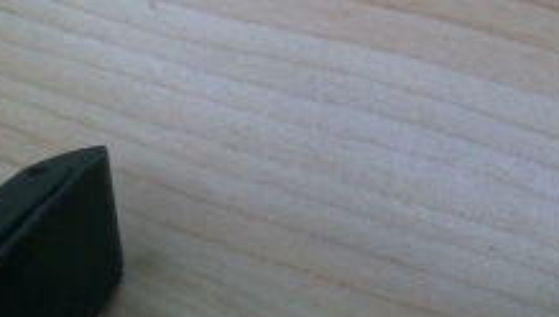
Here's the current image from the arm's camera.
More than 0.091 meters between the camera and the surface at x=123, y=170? yes
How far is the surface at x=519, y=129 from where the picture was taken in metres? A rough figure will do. 0.12
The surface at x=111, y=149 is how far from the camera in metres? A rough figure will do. 0.13
